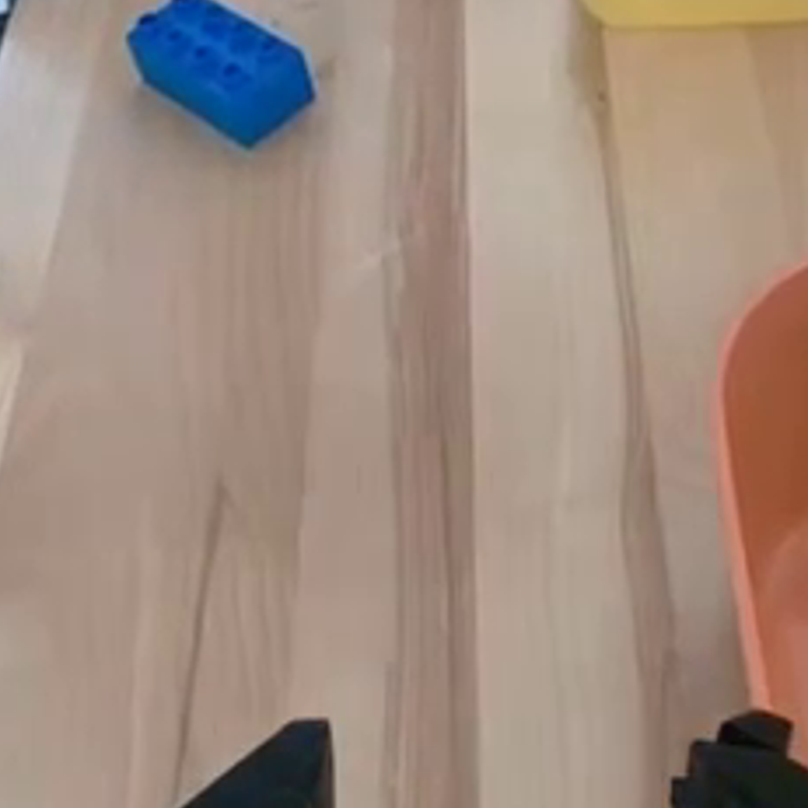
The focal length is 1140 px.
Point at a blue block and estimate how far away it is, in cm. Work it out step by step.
Location: (229, 71)
Edge pixels: (192, 109), (250, 21)
Size in pixels = √((250 − 192)² + (109 − 21)²) = 105 px
Real size ≈ 3.5 cm
Distance from the camera = focal length × real size / size in pixels = 1140 × 3.5 / 105 = 38.0 cm
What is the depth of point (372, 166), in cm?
36.8
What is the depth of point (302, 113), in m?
0.388
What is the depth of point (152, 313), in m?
0.354
